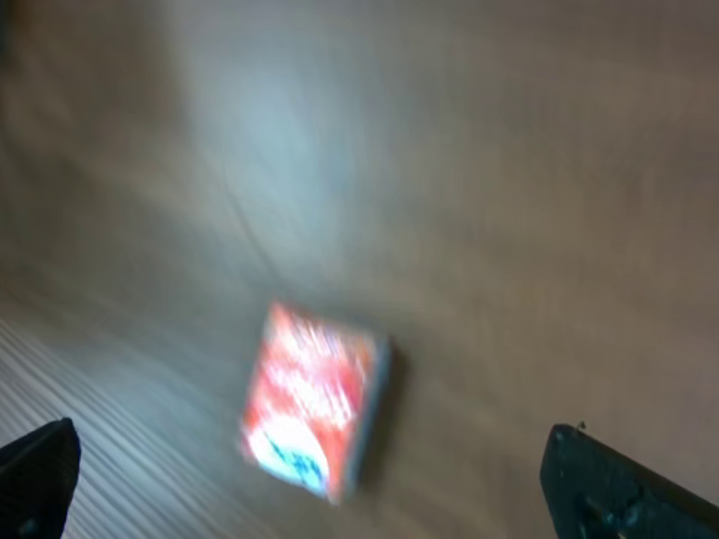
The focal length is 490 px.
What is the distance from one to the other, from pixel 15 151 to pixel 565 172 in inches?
14.12

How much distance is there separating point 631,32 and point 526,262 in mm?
109

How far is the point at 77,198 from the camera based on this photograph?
306 millimetres

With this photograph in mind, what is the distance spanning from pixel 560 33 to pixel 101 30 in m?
0.287

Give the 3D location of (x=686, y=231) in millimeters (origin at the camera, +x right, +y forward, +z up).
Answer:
(131, 208, 15)

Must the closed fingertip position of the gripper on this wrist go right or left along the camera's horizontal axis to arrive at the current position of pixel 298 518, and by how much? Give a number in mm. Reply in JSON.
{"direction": "left", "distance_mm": 21}

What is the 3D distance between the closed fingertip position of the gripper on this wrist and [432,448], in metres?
0.148

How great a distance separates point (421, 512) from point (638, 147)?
0.186 m

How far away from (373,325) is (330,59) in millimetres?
145

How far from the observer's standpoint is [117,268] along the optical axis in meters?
0.290

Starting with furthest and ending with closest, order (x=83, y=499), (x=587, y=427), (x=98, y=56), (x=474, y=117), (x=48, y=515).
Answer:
1. (x=98, y=56)
2. (x=83, y=499)
3. (x=474, y=117)
4. (x=587, y=427)
5. (x=48, y=515)

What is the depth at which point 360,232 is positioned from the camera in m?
0.247

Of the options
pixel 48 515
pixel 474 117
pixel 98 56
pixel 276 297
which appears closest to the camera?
pixel 48 515

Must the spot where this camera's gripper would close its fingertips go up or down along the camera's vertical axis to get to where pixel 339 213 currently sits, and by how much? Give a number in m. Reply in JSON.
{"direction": "up", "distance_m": 0.064}

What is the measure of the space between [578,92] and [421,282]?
10.9cm

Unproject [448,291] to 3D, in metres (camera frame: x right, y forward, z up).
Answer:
(0.041, 0.232, -0.010)

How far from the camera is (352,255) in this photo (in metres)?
0.247

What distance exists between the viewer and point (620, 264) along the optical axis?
0.700 ft

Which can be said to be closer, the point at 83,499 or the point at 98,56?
the point at 83,499

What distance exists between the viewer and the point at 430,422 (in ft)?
0.750

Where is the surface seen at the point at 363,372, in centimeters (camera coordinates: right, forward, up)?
(0.1, 21.1, -4.4)

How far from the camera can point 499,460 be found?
21.9 centimetres

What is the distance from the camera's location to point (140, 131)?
0.969 ft

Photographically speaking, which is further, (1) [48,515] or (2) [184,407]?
(2) [184,407]

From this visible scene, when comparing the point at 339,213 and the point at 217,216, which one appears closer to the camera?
the point at 339,213

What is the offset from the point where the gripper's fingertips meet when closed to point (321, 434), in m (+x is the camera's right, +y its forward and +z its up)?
(-0.007, 0.118, -0.038)

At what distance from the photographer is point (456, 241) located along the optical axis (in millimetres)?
233
